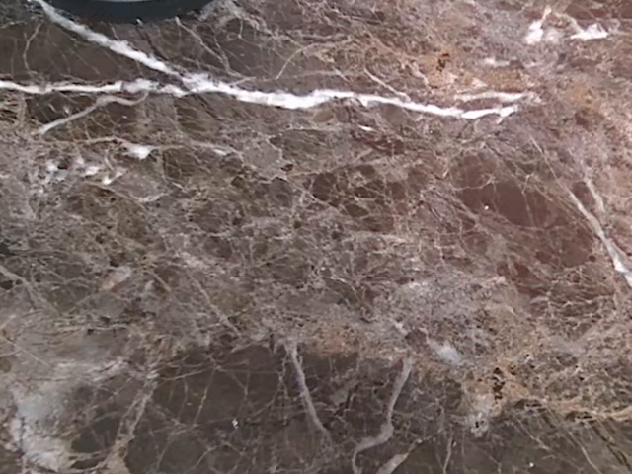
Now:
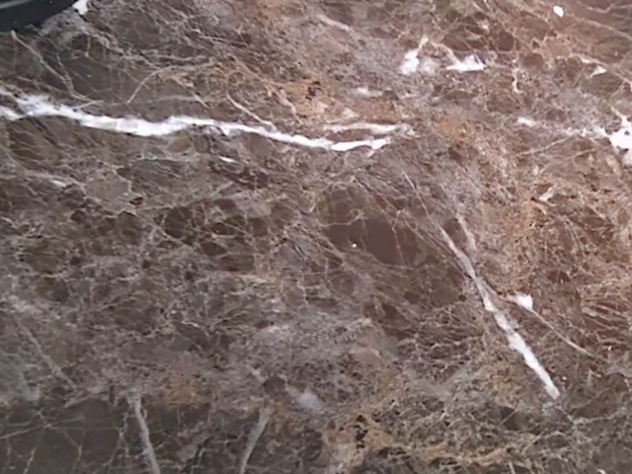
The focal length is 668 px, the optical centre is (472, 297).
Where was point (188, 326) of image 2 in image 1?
[336, 281]
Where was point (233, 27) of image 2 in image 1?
[368, 5]
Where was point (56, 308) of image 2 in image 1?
[221, 263]
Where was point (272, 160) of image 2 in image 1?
[407, 128]
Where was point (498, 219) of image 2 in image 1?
[626, 182]
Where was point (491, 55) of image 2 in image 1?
[614, 23]
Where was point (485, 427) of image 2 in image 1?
[618, 383]
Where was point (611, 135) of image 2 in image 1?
out of view
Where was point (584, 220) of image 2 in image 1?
out of view
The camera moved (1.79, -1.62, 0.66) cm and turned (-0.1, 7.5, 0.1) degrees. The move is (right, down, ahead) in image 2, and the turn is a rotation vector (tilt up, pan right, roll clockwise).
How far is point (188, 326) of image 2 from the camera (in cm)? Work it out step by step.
In image 1: (336, 281)
Lens distortion: small
Corrected for the turn = (336, 281) rotated by (0.1, -7.5, -0.1) degrees = (242, 280)
Shift in x = 242 - 188 = 54 px
Pixels from centre = 242 - 472 = -230 px
Depth = (focal length · move right - pixels from centre · move ahead) / shift = (668 · 1.79 - (-230) · 0.66) / 54 = (1195.72 - (-151.8)) / 54 = 1347.52 / 54 = 25.0 cm
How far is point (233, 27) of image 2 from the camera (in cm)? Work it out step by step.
In image 1: (368, 5)
Lens distortion: small, but non-square pixels can throw off triangulation
Depth ≈ 31.2 cm
